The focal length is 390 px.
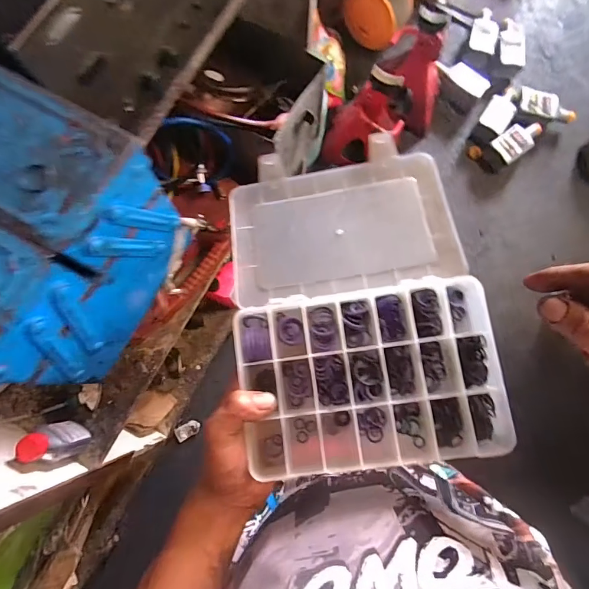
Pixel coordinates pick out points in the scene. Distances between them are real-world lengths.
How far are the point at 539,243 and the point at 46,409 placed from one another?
153.9cm

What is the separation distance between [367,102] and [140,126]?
932 millimetres

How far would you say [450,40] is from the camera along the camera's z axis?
1425 millimetres

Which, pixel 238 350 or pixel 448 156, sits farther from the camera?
pixel 448 156

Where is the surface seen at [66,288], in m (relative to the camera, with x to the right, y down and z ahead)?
(-0.140, -0.003, 0.239)

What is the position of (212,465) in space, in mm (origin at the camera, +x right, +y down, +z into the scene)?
(-60, 126, 287)

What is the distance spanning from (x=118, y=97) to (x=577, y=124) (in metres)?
1.589

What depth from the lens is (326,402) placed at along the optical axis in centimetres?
32.4

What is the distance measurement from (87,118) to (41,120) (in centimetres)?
2.7

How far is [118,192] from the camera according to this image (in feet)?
0.780

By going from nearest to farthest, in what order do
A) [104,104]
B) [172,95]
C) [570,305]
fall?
[570,305] < [104,104] < [172,95]

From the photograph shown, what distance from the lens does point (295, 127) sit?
73.7 centimetres

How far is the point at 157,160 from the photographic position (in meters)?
0.805

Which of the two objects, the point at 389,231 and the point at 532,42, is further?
the point at 532,42

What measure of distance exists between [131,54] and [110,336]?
246 mm

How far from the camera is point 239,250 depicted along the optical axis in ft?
1.188

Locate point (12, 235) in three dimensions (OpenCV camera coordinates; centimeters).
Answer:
(-15.4, -3.3, 21.4)

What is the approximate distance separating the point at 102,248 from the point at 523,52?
1720mm

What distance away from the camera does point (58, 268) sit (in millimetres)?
225

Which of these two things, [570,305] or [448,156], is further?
[448,156]

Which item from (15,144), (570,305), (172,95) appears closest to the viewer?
(15,144)

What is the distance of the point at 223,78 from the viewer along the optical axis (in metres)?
0.713

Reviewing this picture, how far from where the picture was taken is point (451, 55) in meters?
1.423
